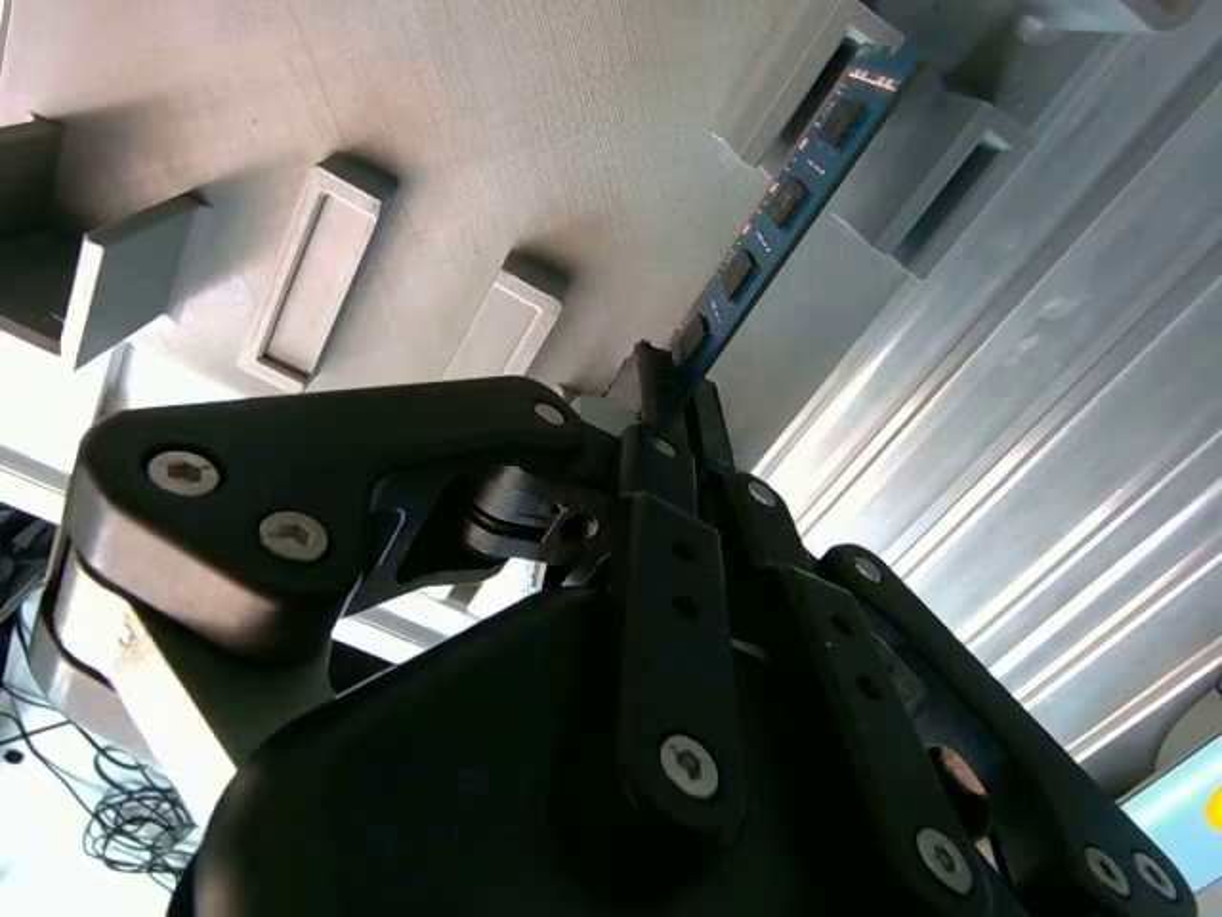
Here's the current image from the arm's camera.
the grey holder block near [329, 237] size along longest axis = 6.0 cm.
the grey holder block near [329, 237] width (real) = 1.7 cm.
